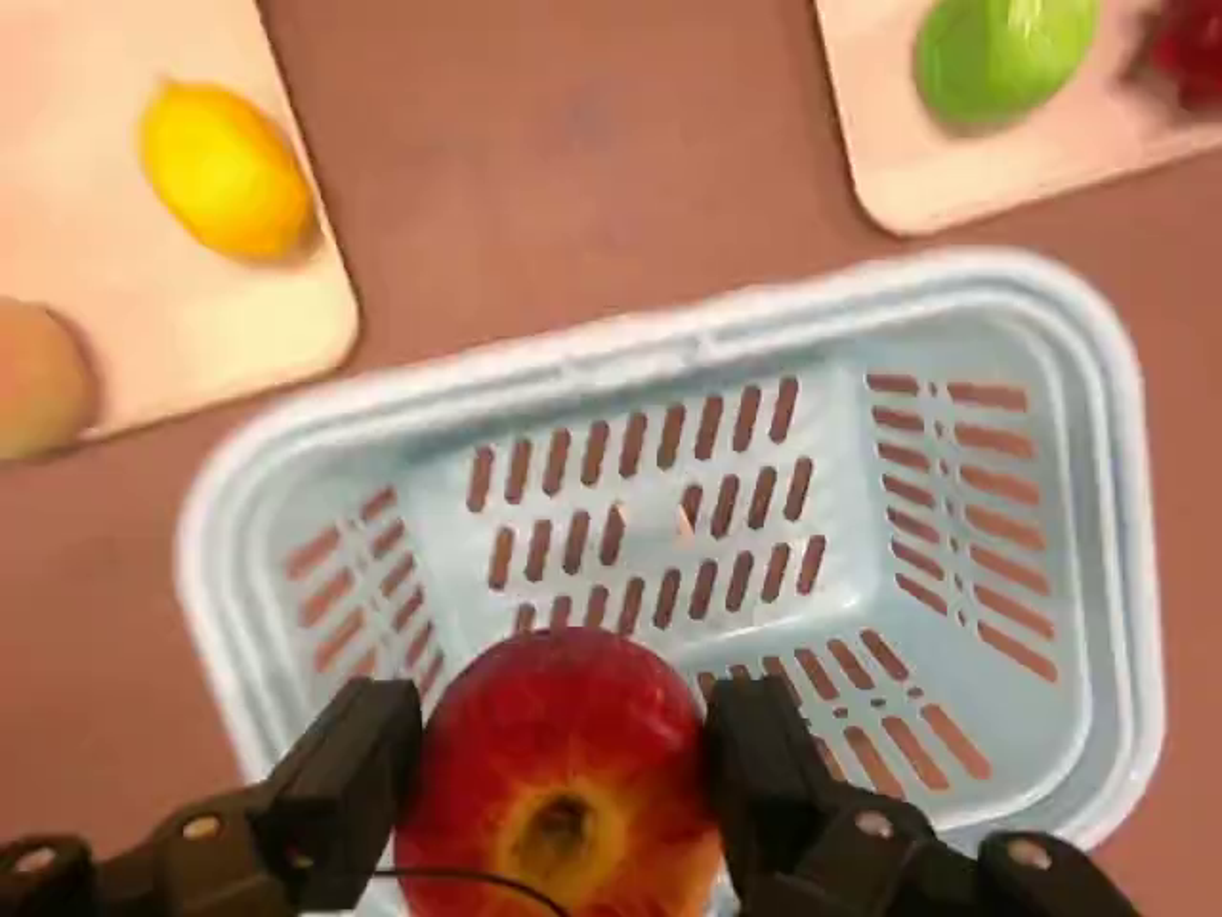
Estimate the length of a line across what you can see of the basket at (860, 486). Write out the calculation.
Physical size ≈ 32.5 cm
Edge pixels: (178, 574), (1151, 543)
Size in pixels = √((1151 - 178)² + (574 - 543)²) = 973 px
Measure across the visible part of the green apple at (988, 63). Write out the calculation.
Physical size ≈ 7.5 cm
Edge pixels: (915, 63), (1079, 63)
Size in pixels = 1079 - 915 = 164 px
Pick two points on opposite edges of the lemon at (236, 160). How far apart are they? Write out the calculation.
Physical size ≈ 6.1 cm
Edge pixels: (177, 219), (272, 125)
Size in pixels = √((272 - 177)² + (219 - 125)²) = 134 px
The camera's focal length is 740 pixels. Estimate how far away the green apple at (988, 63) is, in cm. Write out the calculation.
Depth = focal length × physical size / size in pixels = 740 × 7.5 / 164 = 33.8 cm
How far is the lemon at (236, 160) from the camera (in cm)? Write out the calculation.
Depth = focal length × physical size / size in pixels = 740 × 6.1 / 134 = 33.7 cm
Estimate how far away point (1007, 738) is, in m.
0.312
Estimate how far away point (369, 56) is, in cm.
37.1
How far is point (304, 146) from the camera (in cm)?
37.5
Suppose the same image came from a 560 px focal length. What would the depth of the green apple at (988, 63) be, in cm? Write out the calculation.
Depth = focal length × physical size / size in pixels = 560 × 7.5 / 164 = 25.6 cm
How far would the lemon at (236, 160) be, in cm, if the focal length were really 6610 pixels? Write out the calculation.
Depth = focal length × physical size / size in pixels = 6610 × 6.1 / 134 = 300.9 cm
